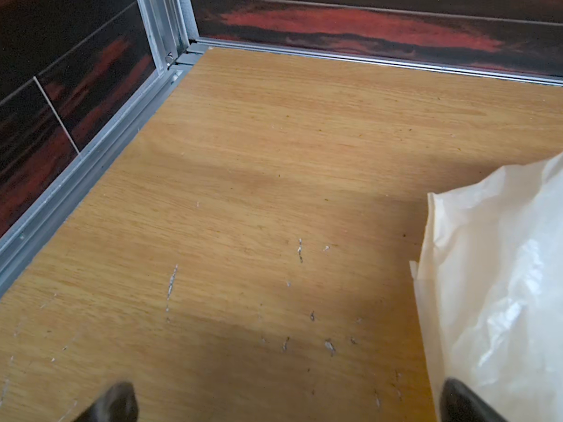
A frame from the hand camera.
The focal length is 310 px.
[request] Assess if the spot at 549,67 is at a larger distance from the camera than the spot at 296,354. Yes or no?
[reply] Yes
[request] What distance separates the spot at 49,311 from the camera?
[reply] Roughly 7.3 inches from the viewpoint.
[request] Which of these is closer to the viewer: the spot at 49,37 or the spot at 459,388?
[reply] Pretty sure it's the spot at 459,388.
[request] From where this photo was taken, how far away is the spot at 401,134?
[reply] Roughly 11.0 inches from the viewpoint.
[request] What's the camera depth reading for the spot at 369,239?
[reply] 8.3 inches or so.
